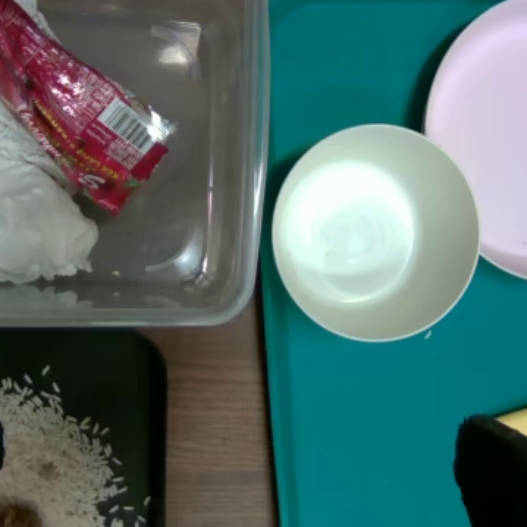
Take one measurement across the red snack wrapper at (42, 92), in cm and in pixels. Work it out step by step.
Physical size ≈ 4.4 cm
Edges: (20, 121), (73, 54)
Size in pixels = sqrt((73 - 20)^2 + (121 - 54)^2) = 85 px
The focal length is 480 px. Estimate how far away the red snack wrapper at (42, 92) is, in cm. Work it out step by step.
Distance from the camera = focal length * physical size / size in pixels = 480 * 4.4 / 85 = 24.8 cm
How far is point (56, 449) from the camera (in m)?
0.284
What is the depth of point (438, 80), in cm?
30.0
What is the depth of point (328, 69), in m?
0.306
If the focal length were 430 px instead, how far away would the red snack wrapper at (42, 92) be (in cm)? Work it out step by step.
Distance from the camera = focal length * physical size / size in pixels = 430 * 4.4 / 85 = 22.3 cm
